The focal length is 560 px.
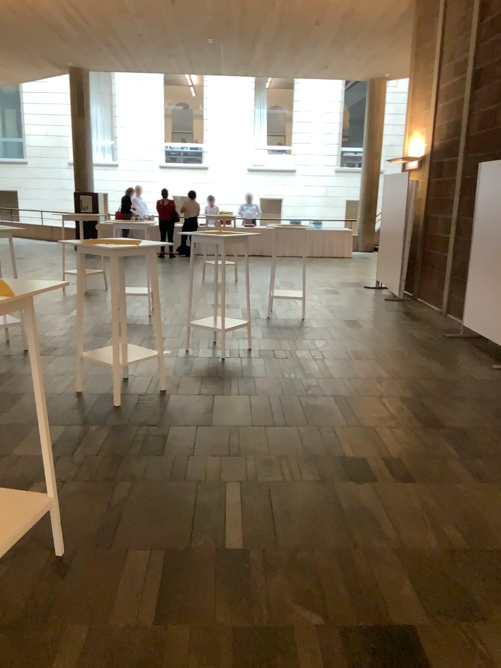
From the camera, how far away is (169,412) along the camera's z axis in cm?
399

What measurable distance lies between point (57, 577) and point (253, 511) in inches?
37.3

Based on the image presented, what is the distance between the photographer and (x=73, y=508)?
108 inches

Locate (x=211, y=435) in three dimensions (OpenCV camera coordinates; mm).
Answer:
(-263, 678, 3629)

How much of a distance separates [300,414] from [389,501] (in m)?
1.21

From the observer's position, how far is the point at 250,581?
2258mm

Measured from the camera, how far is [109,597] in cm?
215

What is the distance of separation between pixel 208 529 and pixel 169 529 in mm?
183

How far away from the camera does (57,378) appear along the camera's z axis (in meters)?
4.67

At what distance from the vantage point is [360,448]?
11.5 feet

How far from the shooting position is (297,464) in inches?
129

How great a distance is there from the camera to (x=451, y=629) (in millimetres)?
2043

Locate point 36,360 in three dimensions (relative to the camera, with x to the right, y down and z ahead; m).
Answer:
(-0.82, 0.11, 2.12)

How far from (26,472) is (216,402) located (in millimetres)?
1514

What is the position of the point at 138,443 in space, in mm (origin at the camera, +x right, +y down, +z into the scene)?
(-713, 702, 3496)

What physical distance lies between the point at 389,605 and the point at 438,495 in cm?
95

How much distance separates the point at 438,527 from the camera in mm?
2678
